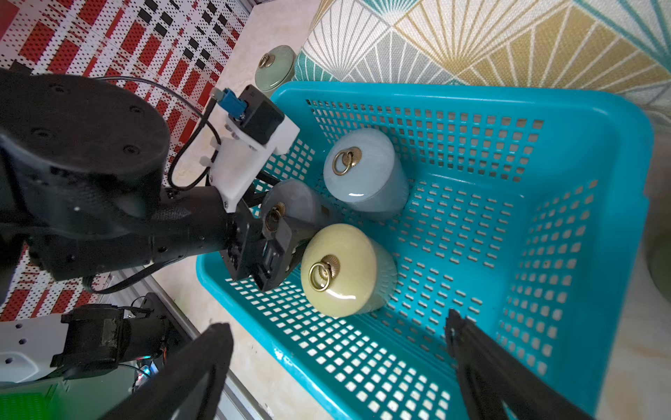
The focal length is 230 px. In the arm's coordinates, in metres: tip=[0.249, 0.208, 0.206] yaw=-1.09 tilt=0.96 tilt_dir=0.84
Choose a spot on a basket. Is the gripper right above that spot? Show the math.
Basket: at (511, 239)
Spot straight below the gripper: (418, 326)
Offset right in the picture ~ 0.102 m
Offset up in the picture ~ 0.077 m
Picture right, in the arm's axes = (cos(yaw), sin(yaw)) = (cos(-1.09), sin(-1.09)) = (0.462, -0.887)
Picture up, in the arm's axes = (-sin(yaw), cos(yaw)) = (0.887, 0.462)
Move = offset right * picture right + offset up * picture up = 0.102 * (0.462, -0.887) + 0.077 * (0.887, 0.462) = (0.115, -0.055) m
Goal = tip + move = (0.249, 0.208) + (0.115, -0.055) = (0.364, 0.153) m
Distance to move = sqrt(0.115**2 + (-0.055)**2) = 0.127 m
Lined up (within 0.02 m)? 0.127 >= 0.02, so no
